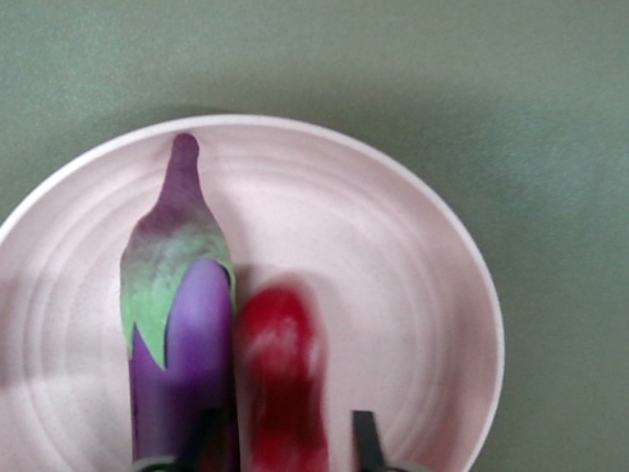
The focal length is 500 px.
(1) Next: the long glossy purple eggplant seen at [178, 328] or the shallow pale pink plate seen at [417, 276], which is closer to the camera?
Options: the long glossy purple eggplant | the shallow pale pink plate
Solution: the long glossy purple eggplant
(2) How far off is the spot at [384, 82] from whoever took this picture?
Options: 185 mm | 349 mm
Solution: 185 mm
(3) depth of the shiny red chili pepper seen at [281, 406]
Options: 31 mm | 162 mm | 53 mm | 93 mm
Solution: 162 mm
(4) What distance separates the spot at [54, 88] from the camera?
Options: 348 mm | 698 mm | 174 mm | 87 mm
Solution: 174 mm
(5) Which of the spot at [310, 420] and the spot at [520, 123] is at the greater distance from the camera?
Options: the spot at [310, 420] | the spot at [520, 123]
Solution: the spot at [520, 123]
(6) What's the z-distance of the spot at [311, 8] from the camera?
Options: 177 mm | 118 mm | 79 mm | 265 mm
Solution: 177 mm
